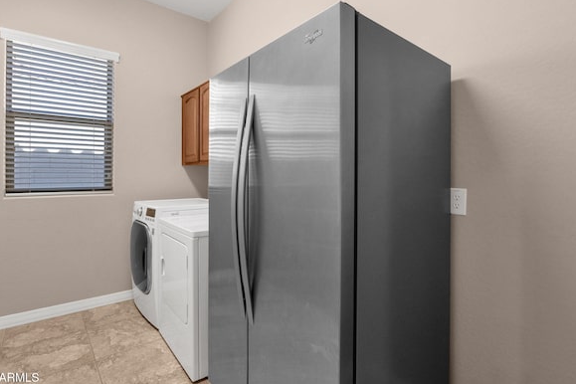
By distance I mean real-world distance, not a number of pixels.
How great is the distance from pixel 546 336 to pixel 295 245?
1.03 metres

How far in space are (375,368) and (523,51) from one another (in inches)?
52.0

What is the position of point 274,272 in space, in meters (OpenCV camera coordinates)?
(-0.05, 0.31, 1.18)

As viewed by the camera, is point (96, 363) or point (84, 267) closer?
point (96, 363)

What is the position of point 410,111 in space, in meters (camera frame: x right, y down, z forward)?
(0.47, -0.31, 1.17)

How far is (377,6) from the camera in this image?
1680mm

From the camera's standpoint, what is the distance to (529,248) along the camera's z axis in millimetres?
1203

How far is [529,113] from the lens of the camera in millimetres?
1180

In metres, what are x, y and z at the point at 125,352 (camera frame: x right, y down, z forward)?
(-1.14, 1.12, 2.14)

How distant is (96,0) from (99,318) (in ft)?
9.44

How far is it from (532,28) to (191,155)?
2.75 meters

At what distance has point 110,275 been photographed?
2935mm

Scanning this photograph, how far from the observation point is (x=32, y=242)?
8.37 ft

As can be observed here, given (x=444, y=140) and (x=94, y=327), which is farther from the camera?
(x=94, y=327)

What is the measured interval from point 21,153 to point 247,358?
2.56 m

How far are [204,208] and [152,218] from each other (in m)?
0.42

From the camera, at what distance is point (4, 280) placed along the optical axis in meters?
2.45

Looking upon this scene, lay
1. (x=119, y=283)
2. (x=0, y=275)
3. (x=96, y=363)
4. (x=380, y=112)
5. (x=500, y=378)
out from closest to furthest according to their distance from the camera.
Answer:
1. (x=380, y=112)
2. (x=500, y=378)
3. (x=96, y=363)
4. (x=0, y=275)
5. (x=119, y=283)

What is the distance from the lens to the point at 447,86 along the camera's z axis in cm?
137

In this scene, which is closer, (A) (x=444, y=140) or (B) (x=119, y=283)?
(A) (x=444, y=140)

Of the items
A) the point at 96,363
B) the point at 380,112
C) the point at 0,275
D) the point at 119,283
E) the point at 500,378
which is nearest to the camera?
the point at 380,112

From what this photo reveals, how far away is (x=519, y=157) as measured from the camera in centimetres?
121

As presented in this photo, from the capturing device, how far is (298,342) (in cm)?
109
